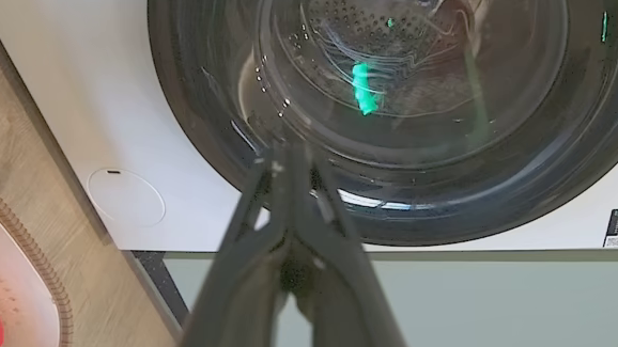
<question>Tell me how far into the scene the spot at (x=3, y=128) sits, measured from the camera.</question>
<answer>~61.3 centimeters</answer>
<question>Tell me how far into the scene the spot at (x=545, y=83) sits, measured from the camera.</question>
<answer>~50.6 centimeters</answer>
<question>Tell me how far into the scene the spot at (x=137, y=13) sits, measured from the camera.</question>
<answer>~50.8 centimeters</answer>
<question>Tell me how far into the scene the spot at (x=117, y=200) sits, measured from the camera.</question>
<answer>~71.8 centimeters</answer>
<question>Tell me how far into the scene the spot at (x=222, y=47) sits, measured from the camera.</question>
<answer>~50.0 centimeters</answer>
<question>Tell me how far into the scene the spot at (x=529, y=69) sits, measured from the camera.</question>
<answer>~50.4 centimeters</answer>
